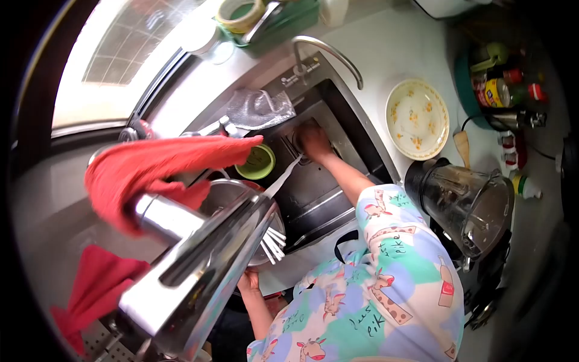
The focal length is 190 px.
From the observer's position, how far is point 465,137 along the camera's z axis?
1.201ft

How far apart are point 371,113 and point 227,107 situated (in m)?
0.370

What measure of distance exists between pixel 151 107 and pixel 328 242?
655mm

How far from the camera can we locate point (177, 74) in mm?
359

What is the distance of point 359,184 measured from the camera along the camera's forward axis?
37.8cm

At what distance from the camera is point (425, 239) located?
0.181m

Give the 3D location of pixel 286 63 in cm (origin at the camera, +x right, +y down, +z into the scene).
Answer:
(-2.0, -29.6, 40.5)

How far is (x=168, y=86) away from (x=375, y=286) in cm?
61.7

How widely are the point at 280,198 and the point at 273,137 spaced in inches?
10.11

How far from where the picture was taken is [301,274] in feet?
1.804

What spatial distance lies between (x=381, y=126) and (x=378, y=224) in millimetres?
267

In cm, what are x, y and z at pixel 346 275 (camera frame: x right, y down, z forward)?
(9.4, 16.8, 29.0)

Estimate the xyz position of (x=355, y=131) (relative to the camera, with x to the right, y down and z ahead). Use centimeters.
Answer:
(21.1, -16.7, 59.7)

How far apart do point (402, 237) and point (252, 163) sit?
0.510 m

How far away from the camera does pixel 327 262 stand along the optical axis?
0.491m

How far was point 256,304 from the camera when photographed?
0.430 m

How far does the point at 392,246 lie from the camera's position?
203 millimetres

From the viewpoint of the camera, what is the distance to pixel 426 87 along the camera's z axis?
34.5 centimetres
